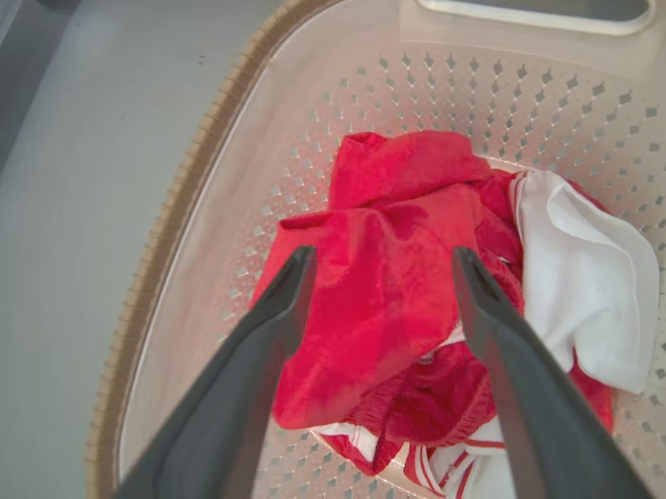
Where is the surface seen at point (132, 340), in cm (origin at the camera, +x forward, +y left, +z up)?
(14.5, 8.0, -3.7)

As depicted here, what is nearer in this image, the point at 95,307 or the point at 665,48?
the point at 665,48

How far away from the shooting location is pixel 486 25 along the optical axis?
0.471 feet

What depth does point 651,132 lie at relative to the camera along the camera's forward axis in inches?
5.71

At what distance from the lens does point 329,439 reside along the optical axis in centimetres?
24.4

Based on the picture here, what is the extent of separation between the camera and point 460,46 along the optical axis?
0.525ft

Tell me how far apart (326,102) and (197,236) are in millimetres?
101

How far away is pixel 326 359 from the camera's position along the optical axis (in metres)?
0.192

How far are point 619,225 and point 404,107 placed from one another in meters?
0.143

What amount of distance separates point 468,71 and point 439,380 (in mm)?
184

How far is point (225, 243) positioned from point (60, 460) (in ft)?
1.240

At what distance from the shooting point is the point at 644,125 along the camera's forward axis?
145 millimetres

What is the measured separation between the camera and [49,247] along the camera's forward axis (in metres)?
0.430

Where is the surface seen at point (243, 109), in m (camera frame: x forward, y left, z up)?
(0.155, 0.039, 0.063)

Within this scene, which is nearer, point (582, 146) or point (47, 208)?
point (582, 146)

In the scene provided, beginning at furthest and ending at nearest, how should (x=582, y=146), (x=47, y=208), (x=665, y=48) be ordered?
1. (x=47, y=208)
2. (x=582, y=146)
3. (x=665, y=48)

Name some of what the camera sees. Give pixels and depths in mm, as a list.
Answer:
- white panel [590, 277]: 172 mm

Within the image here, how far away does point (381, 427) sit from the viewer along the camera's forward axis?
215mm
